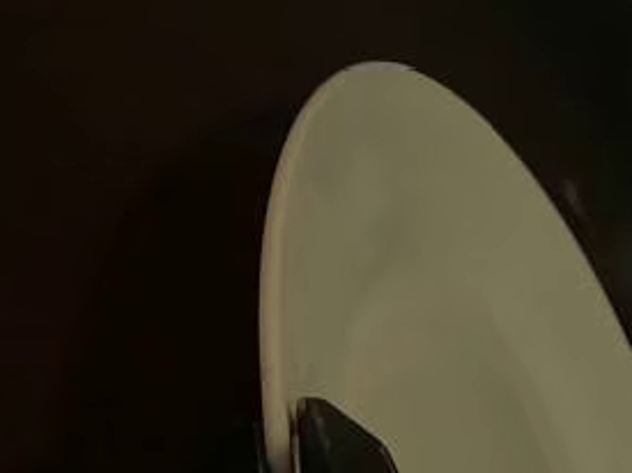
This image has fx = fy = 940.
Is it the case that the point at x=67, y=219 is closer to the camera than the point at x=56, y=439? Reply YES or NO.
NO
Is it the case that the point at x=623, y=398 is closer to the camera than the point at x=37, y=386? Reply YES or NO.
NO
Is it the case that the point at x=472, y=198 is closer to the camera than the point at x=286, y=207? Reply YES or NO.
NO
From this vantage point, how far off is the point at x=495, y=320, in cm?
22.0 centimeters
Any idea how far the point at x=37, y=386 is from the point at x=495, y=320, in cm?
12.4 centimeters
I need the actual distance from the point at x=56, y=439 to the point at x=472, y=198, not the on-screen one. In cm, please.
11.5 centimeters
